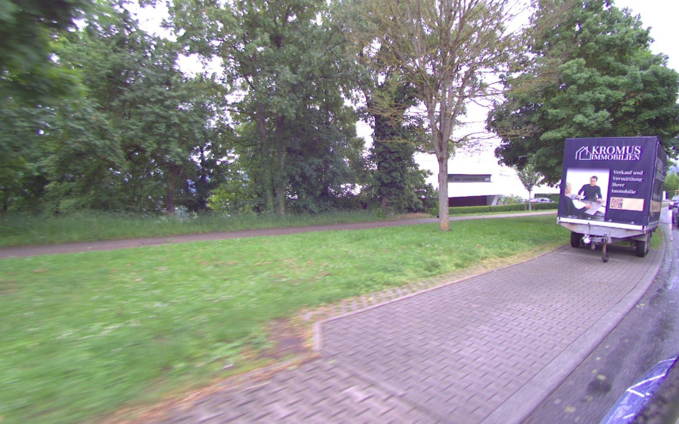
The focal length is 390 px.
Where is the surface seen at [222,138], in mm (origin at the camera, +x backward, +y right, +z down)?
(-26221, -8036, -4830)

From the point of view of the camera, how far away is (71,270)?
6835 millimetres

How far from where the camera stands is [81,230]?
1230 cm

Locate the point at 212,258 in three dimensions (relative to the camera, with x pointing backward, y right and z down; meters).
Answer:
(-7.63, -2.52, 0.89)

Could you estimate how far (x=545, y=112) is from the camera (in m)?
17.5

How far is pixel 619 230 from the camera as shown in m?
9.44

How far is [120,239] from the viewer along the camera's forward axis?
41.9ft

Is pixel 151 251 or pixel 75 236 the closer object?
pixel 151 251

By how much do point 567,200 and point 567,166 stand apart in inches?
32.7

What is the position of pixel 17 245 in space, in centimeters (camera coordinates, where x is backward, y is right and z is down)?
(-1102, -934, 93)

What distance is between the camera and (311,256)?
7.76 m

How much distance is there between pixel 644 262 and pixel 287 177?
56.8ft

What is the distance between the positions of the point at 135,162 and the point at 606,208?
820 inches

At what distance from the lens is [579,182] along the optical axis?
994 centimetres

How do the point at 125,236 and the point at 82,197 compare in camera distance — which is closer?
the point at 125,236

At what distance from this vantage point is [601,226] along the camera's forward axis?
966 cm

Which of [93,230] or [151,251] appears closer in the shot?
[151,251]

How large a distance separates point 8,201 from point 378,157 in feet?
122

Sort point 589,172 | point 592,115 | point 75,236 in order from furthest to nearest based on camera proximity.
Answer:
point 592,115, point 75,236, point 589,172

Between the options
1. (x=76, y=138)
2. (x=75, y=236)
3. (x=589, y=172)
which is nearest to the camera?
(x=589, y=172)

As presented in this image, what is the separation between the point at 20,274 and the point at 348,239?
272 inches

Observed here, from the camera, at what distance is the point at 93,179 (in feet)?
62.3

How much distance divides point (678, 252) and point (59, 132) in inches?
707
